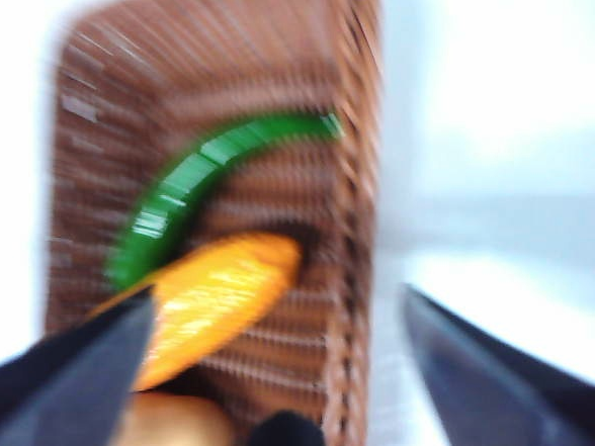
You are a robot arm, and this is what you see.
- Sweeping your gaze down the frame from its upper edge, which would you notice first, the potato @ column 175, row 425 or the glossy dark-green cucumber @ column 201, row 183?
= the glossy dark-green cucumber
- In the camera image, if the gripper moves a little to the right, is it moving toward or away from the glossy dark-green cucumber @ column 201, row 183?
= away from
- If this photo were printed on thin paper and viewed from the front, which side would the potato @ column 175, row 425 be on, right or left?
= left
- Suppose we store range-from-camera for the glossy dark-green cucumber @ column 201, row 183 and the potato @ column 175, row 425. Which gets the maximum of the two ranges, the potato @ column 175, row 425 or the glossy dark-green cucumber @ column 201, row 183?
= the glossy dark-green cucumber
